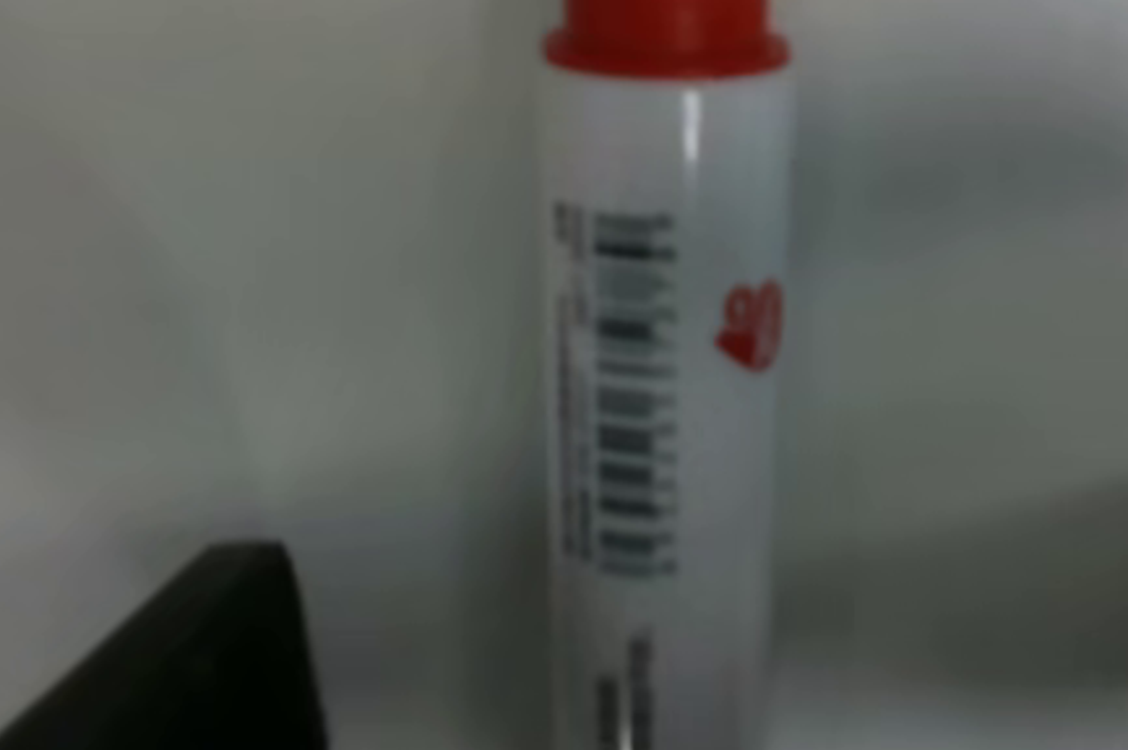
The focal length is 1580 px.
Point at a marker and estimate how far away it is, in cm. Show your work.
Position in the image: (670, 89)
Edge pixels: (550, 416), (775, 416)
Size in pixels = 775 − 550 = 225 px
Actual size ≈ 1.4 cm
Distance from the camera = focal length × actual size ÷ size in pixels = 1580 × 1.4 ÷ 225 = 9.8 cm
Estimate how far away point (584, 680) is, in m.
0.10
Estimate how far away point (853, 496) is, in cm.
11.7
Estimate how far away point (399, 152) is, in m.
0.11
